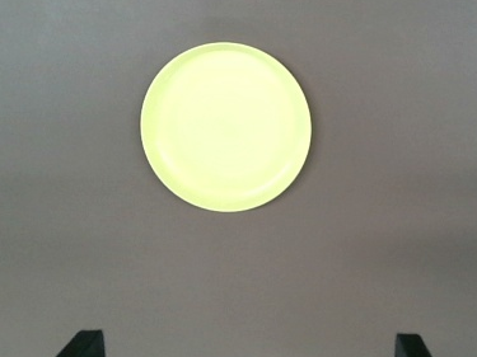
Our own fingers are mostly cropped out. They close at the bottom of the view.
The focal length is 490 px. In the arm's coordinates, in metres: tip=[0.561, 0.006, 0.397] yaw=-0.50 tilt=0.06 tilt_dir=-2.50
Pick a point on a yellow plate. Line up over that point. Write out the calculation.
Yellow plate: pixel (224, 113)
Where the gripper would land: (283, 161)
Offset right in the picture ≈ -0.064 m
Offset up in the picture ≈ 0.053 m
Picture right, in the arm's axes = (cos(yaw), sin(yaw)) = (cos(-0.50), sin(-0.50)) = (0.878, -0.479)
Picture up, in the arm's axes = (-sin(yaw), cos(yaw)) = (0.479, 0.878)
Move = offset right × picture right + offset up × picture up = -0.064 × (0.878, -0.479) + 0.053 × (0.479, 0.878) = (-0.031, 0.077) m
New position = tip + move = (0.561, 0.006) + (-0.031, 0.077) = (0.530, 0.083) m
Distance to move = √((-0.031)² + 0.077²) = 0.083 m
Lined up before moving (within 0.02 m)? 0.083 ≥ 0.02, so no
